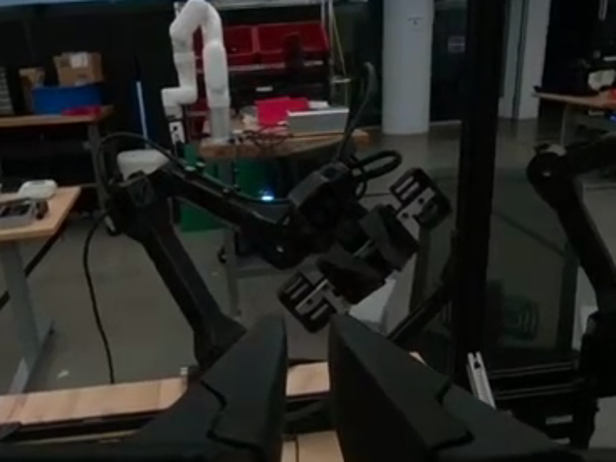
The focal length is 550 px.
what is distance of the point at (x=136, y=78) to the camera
478 centimetres
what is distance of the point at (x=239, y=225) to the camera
67 centimetres
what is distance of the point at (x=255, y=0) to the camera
489 centimetres
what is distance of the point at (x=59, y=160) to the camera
457 centimetres
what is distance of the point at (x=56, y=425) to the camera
81 centimetres
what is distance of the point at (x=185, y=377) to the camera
93 centimetres
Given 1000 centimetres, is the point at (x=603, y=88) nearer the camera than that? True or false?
True
